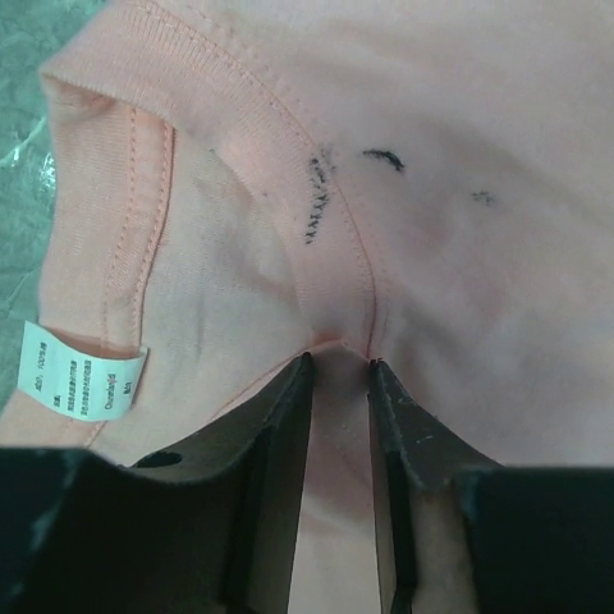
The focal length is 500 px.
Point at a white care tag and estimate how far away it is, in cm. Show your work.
Location: (90, 389)
Opposite edges: (20, 363), (135, 389)
Size in pixels = sqrt((135 - 20)^2 + (389 - 363)^2) = 118 px
Actual size: about 3.3 cm
Distance from the camera = focal length * actual size / size in pixels = 500 * 3.3 / 118 = 14.0 cm
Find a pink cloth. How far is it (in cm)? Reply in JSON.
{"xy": [503, 198], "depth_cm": 13.6}
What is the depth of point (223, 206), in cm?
13.1
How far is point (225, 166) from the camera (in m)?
0.127
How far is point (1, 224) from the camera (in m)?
0.132
